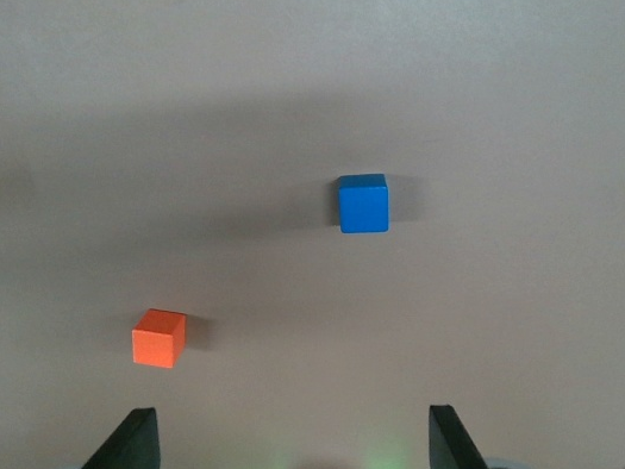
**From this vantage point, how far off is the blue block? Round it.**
47 cm.

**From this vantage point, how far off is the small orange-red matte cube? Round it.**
55 cm.

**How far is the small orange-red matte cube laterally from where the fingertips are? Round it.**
Left 18 cm.

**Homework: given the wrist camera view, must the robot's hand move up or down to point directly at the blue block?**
Up.

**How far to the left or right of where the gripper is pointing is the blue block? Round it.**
Right 5 cm.

